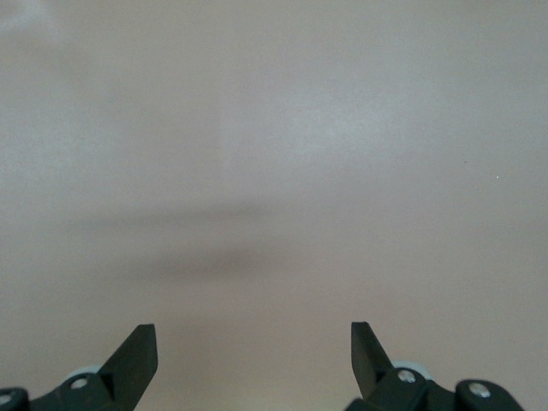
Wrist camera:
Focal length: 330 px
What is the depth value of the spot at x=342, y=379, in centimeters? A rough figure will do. 66 centimeters.
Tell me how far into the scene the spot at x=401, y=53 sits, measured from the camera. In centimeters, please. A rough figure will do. I'd estimate 57 centimeters.
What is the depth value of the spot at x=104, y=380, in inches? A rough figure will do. Depth: 4 inches.
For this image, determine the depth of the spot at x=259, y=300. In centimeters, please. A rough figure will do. I'd say 64 centimeters.
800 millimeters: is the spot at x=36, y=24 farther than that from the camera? no
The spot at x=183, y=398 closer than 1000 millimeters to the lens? yes
